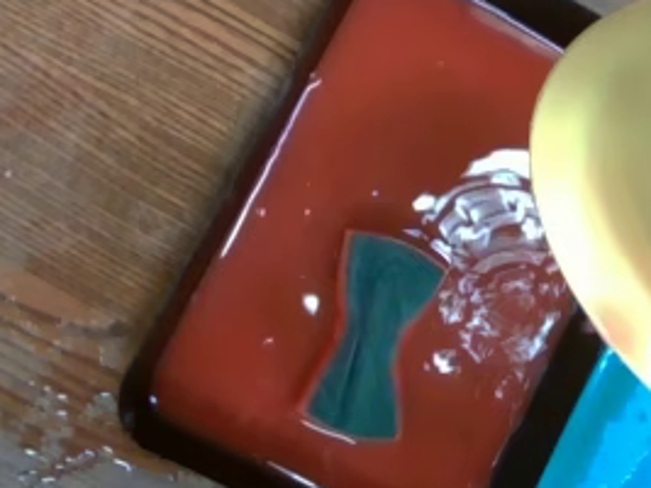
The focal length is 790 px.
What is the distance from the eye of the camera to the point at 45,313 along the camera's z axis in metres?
0.382

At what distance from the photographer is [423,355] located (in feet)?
1.283

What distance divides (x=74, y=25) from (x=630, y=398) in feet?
1.094

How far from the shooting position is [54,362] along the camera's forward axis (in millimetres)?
382

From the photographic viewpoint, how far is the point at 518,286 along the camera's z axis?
0.395 metres

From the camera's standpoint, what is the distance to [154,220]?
387 mm

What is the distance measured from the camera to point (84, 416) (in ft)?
1.254

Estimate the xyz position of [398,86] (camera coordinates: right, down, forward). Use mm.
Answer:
(37, -79, 393)

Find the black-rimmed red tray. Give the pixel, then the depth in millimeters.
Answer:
(384, 106), 392 millimeters

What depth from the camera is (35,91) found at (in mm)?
384

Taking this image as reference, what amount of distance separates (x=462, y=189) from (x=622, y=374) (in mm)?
127

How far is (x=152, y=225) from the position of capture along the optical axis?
15.23 inches

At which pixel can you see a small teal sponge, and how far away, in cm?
[374,337], 38.9 cm

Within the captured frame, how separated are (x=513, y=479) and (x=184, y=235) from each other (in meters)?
0.202

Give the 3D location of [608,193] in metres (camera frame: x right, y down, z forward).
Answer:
(0.084, -0.015, 0.230)

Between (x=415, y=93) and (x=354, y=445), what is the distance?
0.577 ft
